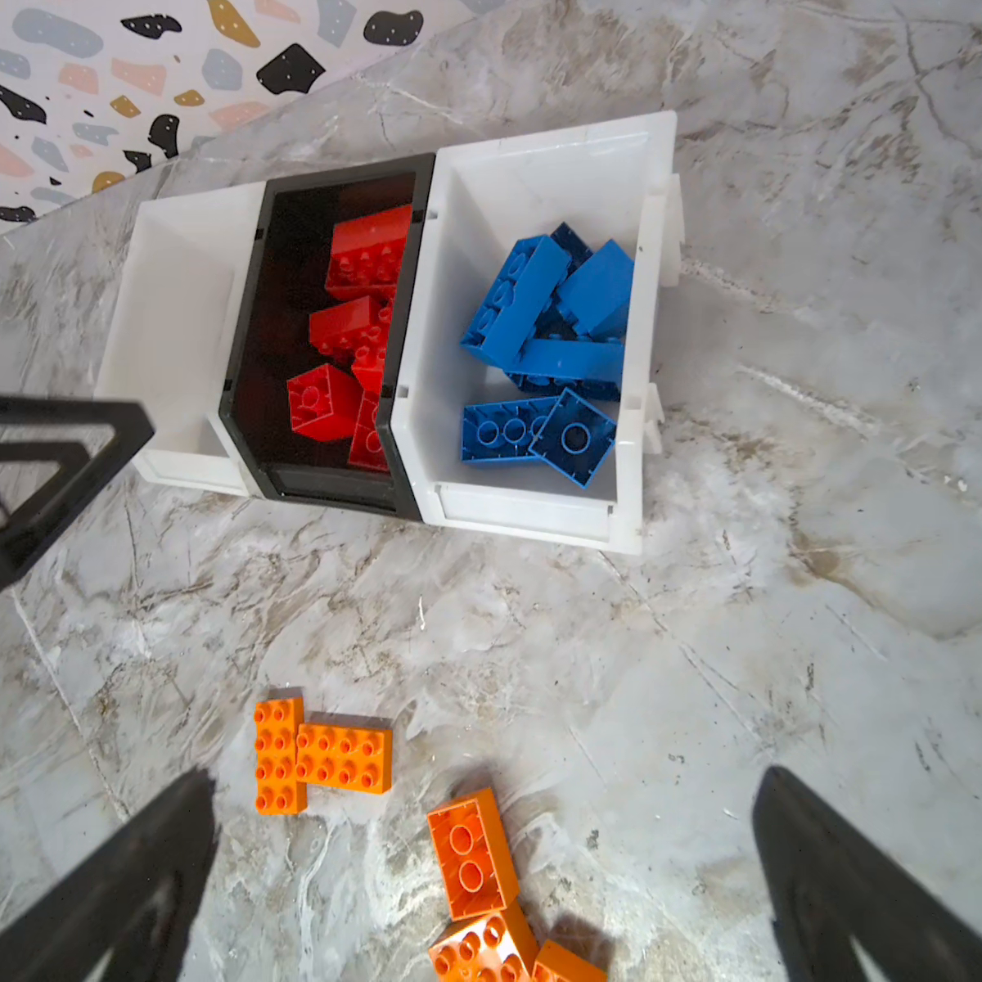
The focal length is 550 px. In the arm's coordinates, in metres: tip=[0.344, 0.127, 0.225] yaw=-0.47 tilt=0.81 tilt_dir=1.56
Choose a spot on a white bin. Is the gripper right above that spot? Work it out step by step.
White bin: at (592, 178)
Where the gripper would land: (654, 686)
Error right in the picture: about -0.002 m
Error up in the picture: about 0.230 m
Picture right, in the arm's axes = (cos(yaw), sin(yaw)) = (cos(-0.47), sin(-0.47)) = (0.892, -0.453)
Picture up, in the arm's axes = (-sin(yaw), cos(yaw)) = (0.453, 0.892)
Move = error right * picture right + error up * picture up = -0.002 * (0.892, -0.453) + 0.230 * (0.453, 0.892) = (0.102, 0.206) m
New position = tip + move = (0.344, 0.127) + (0.102, 0.206) = (0.446, 0.333) m
Length of the move = sqrt(0.102^2 + 0.206^2) = 0.230 m
Lined up (within 0.02 m)? 0.230 >= 0.02, so no
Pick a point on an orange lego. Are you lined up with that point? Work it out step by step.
Orange lego: at (466, 826)
Where the gripper would land: (654, 686)
Error right in the picture: about -0.096 m
Error up in the picture: about -0.065 m
Picture right, in the arm's axes = (cos(yaw), sin(yaw)) = (cos(-0.47), sin(-0.47)) = (0.892, -0.453)
Picture up, in the arm's axes = (-sin(yaw), cos(yaw)) = (0.453, 0.892)
Move = error right * picture right + error up * picture up = -0.096 * (0.892, -0.453) + (-0.065) * (0.453, 0.892) = (-0.115, -0.014) m
New position = tip + move = (0.344, 0.127) + (-0.115, -0.014) = (0.229, 0.113) m
Length of the move = sqrt((-0.115)^2 + (-0.014)^2) = 0.116 m
Lined up (within 0.02 m)? 0.116 >= 0.02, so no
